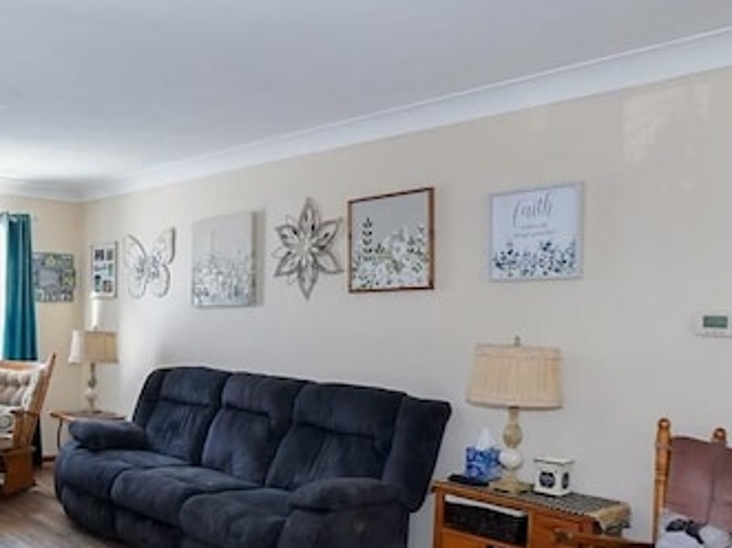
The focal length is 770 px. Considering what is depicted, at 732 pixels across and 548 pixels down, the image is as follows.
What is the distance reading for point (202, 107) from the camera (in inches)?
163

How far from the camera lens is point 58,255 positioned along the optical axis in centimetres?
652

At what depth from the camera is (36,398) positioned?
5361mm

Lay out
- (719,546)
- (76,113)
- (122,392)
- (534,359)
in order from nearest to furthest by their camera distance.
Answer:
1. (719,546)
2. (534,359)
3. (76,113)
4. (122,392)

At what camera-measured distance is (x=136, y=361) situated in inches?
239

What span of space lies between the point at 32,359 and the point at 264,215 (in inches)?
103

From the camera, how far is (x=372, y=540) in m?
3.60

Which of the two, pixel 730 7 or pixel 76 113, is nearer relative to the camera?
pixel 730 7

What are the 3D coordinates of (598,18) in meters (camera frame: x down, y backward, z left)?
(-0.92, -3.12, -0.82)

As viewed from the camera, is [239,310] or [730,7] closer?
[730,7]

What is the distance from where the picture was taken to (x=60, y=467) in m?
4.56

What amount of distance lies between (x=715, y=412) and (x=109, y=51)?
9.28ft

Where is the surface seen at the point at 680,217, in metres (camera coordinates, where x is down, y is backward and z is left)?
(-0.21, -3.39, -1.22)

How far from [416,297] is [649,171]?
1.26 metres

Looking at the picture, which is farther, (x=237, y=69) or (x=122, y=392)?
(x=122, y=392)

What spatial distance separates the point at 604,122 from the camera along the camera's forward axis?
143 inches

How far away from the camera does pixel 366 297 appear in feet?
14.5

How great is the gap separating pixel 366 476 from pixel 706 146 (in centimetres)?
204

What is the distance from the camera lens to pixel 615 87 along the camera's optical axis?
3.61 meters

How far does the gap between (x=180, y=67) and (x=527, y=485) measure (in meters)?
2.40

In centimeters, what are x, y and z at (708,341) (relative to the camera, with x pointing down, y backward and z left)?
(28, -329, -131)

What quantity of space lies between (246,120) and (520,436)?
228 centimetres

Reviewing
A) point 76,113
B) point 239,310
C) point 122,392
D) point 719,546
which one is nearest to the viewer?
point 719,546
